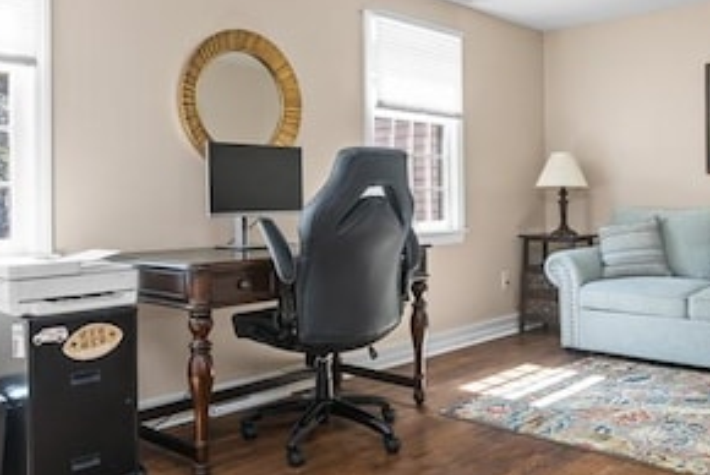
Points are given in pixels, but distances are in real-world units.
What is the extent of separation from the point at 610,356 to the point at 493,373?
89 centimetres

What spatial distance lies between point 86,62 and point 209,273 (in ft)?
3.67

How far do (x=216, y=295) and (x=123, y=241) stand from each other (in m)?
0.73

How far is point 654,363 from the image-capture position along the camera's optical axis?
171 inches

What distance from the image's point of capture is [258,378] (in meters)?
3.81

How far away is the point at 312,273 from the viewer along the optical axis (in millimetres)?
2841

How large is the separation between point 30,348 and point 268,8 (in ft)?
7.10

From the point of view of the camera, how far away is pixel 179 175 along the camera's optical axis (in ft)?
11.4

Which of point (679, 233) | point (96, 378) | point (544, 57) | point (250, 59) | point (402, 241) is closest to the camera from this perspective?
point (96, 378)

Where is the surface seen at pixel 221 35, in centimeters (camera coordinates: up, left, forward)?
(99, 65, 358)

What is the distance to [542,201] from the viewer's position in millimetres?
5855

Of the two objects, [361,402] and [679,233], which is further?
[679,233]

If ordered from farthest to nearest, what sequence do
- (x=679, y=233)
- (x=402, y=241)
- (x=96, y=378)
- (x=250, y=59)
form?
(x=679, y=233) > (x=250, y=59) > (x=402, y=241) > (x=96, y=378)

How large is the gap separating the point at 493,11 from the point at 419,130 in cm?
113

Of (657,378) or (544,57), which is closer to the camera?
(657,378)

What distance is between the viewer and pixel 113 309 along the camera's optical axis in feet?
8.71

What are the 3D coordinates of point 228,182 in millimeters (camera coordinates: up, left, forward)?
(261, 574, 3409)

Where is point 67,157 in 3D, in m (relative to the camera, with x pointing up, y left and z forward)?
(0.33, 1.18, 3.08)

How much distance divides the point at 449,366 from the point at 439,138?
1586 mm

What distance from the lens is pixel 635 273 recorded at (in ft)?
15.5

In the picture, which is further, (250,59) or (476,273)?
(476,273)

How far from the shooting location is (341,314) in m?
2.92

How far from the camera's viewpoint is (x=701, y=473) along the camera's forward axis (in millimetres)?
2691
